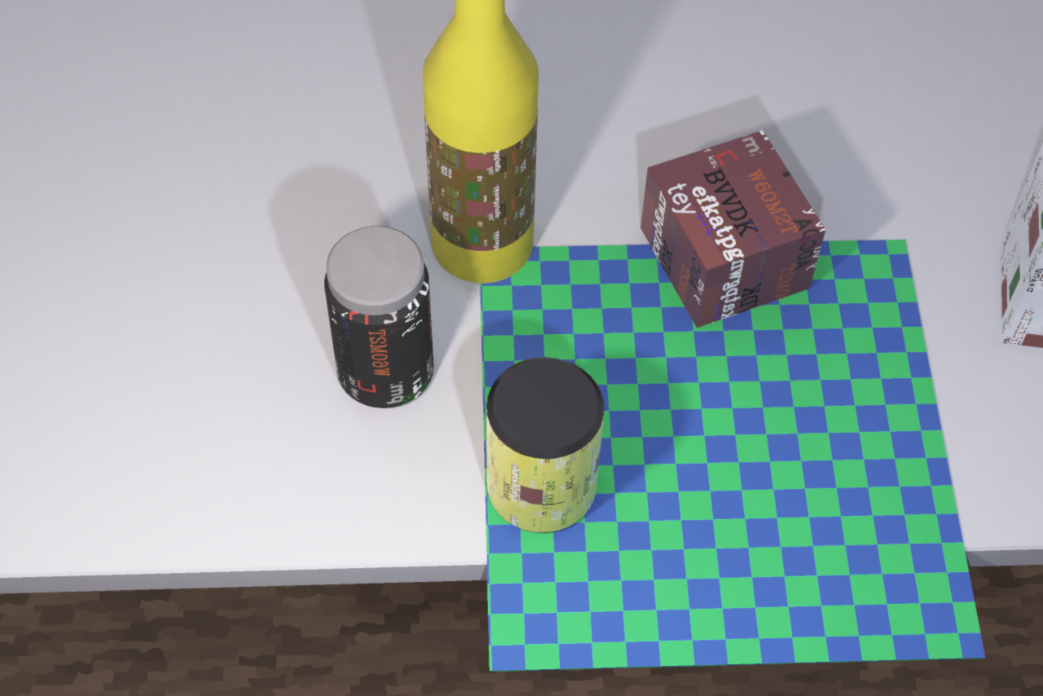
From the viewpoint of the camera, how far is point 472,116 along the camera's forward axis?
1.099 m

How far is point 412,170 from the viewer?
1.313m

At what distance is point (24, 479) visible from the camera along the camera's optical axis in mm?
1165

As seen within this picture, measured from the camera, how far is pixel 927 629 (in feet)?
3.648

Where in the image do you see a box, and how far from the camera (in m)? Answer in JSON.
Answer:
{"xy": [731, 228], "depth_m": 1.193}

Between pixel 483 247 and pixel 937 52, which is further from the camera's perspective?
pixel 937 52

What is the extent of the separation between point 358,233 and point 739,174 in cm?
28.5

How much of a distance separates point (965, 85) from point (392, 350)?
0.541m

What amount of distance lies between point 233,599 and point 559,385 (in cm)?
113.7

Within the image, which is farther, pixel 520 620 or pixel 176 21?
pixel 176 21

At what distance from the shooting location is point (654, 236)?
125.8 cm

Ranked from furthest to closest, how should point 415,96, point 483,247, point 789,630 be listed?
1. point 415,96
2. point 483,247
3. point 789,630

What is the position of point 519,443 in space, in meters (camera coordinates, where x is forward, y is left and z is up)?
(1.057, 0.001, -0.059)

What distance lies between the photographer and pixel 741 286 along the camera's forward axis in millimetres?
1212

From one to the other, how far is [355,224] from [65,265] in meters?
0.215

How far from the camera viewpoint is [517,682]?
2.059 meters

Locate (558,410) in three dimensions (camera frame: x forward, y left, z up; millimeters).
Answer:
(1070, -23, -39)

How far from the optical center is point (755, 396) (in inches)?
47.47
